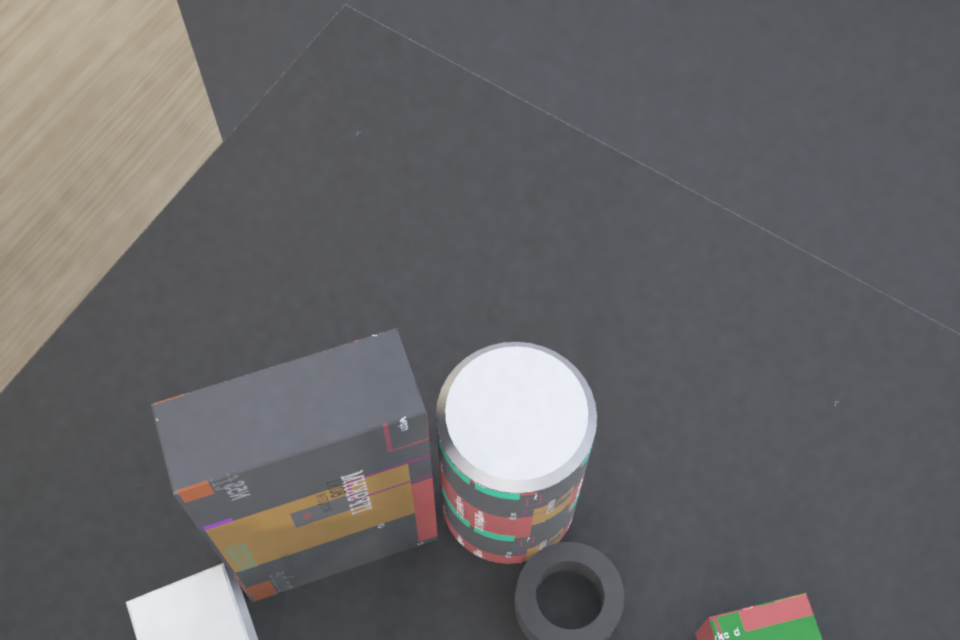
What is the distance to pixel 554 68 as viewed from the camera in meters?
1.686

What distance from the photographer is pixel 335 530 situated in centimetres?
52.9

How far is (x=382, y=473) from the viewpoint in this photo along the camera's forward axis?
0.484m

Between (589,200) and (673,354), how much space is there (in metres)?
0.102

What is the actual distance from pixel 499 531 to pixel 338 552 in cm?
7.7

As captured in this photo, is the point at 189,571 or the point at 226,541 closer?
the point at 226,541

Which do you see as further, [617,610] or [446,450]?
[617,610]

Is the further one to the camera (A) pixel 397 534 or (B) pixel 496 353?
(A) pixel 397 534

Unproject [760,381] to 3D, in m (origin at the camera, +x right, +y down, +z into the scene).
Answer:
(0.146, 0.032, 0.635)

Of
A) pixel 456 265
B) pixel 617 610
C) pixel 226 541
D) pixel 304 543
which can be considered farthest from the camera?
pixel 456 265

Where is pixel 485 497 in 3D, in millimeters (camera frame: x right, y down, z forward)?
(2, 73, 500)

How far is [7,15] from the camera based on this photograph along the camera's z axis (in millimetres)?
747

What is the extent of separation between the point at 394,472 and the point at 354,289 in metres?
0.189

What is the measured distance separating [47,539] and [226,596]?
0.377ft

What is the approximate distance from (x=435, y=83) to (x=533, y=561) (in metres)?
0.293

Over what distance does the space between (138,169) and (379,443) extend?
58.6cm

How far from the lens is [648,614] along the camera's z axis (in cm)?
58.3

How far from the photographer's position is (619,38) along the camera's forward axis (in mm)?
1709

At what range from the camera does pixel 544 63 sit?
1689 millimetres

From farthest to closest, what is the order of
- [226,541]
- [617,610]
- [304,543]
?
[617,610]
[304,543]
[226,541]

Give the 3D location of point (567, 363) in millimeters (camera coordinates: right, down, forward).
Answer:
(36, 18, 508)

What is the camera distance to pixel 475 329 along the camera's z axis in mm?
647

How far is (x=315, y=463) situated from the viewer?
0.449 meters
